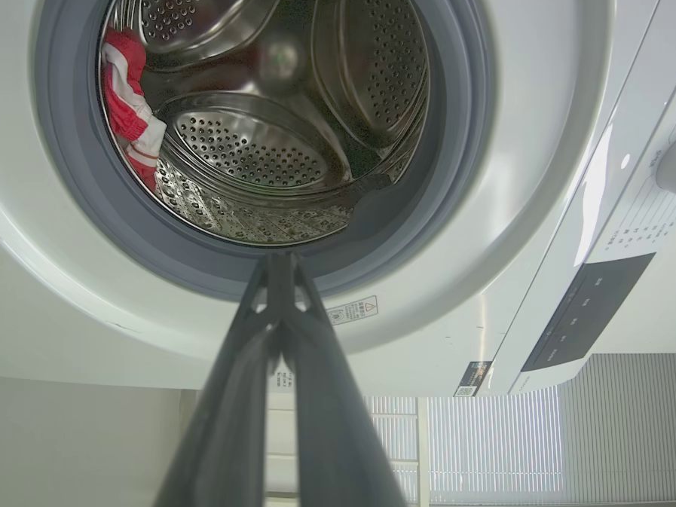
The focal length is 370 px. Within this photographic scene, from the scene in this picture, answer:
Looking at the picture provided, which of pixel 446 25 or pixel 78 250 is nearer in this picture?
pixel 446 25

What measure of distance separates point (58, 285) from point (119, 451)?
2.943ft

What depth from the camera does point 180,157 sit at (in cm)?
64.3

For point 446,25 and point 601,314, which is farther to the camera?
point 601,314

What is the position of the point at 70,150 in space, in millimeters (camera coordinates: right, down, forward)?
(-218, -84, 271)

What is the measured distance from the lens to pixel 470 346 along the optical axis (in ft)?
1.35

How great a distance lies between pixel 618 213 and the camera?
0.33m

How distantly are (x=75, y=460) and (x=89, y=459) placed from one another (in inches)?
2.42

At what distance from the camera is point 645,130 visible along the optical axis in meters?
0.29

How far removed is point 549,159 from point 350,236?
18.1 centimetres

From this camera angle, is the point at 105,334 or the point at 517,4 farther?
the point at 105,334

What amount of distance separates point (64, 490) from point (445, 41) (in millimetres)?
1050

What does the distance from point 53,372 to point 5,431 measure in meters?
0.33

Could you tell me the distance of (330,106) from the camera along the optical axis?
0.63 meters

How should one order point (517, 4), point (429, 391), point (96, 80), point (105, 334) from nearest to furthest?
point (517, 4), point (96, 80), point (105, 334), point (429, 391)

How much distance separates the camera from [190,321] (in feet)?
1.28

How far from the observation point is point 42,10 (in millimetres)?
214

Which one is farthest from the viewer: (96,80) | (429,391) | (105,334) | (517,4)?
(429,391)

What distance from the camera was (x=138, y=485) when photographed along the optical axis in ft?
3.57

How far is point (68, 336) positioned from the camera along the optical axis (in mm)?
366

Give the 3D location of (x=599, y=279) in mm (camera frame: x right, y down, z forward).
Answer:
(246, 25, 383)

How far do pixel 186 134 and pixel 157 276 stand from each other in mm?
383

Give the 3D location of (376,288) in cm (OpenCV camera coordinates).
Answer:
(3.6, 3.5, 38.1)
